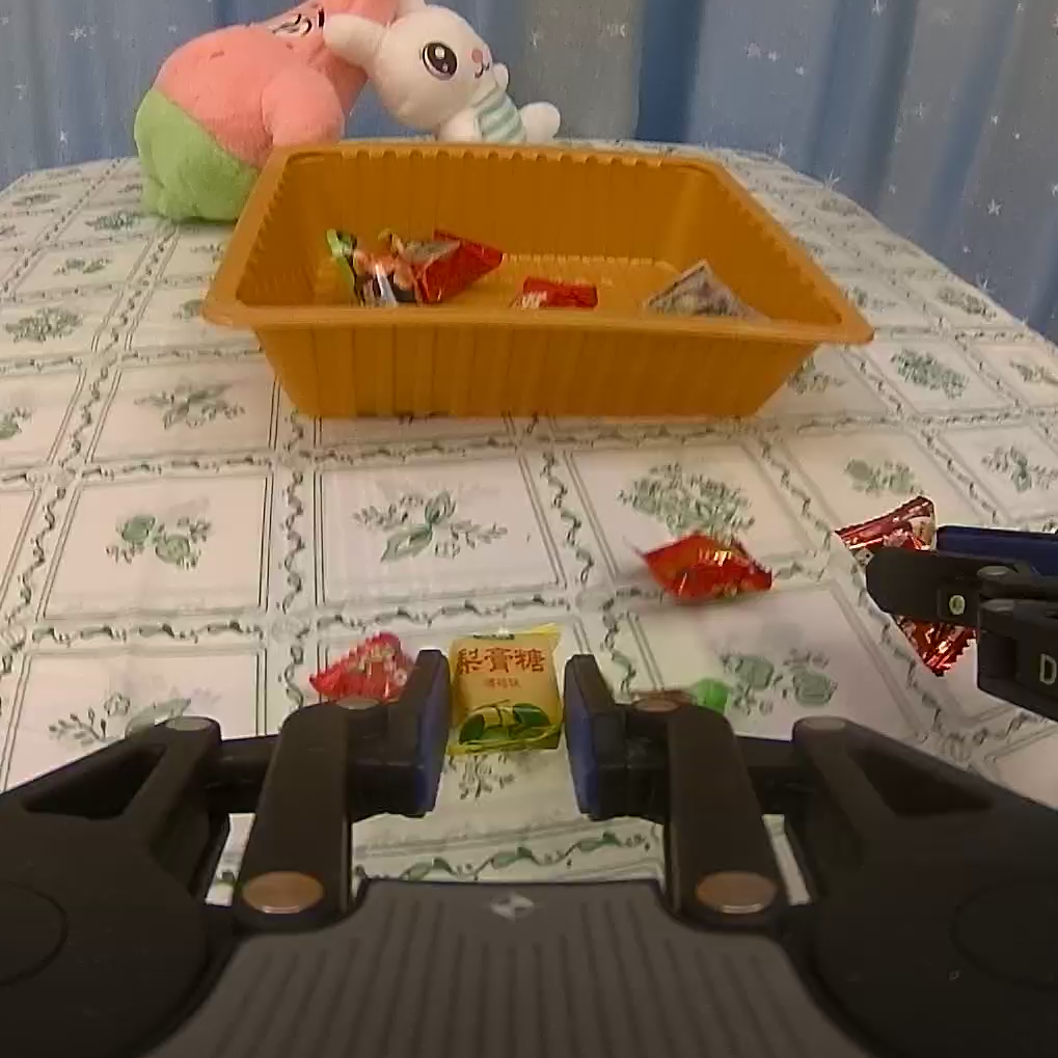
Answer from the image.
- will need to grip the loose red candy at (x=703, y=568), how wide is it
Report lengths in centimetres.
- I'd put it at 2.3 centimetres.
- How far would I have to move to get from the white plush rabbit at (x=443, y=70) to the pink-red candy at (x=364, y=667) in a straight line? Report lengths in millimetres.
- They're about 427 millimetres apart.
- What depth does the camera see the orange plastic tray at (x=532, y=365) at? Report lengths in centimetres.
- Depth: 30.4 centimetres.
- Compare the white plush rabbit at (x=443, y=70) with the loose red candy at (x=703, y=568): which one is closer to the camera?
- The loose red candy is closer to the camera.
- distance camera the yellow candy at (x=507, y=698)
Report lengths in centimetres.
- Depth: 13.8 centimetres.
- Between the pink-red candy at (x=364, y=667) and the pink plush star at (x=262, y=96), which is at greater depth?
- the pink plush star
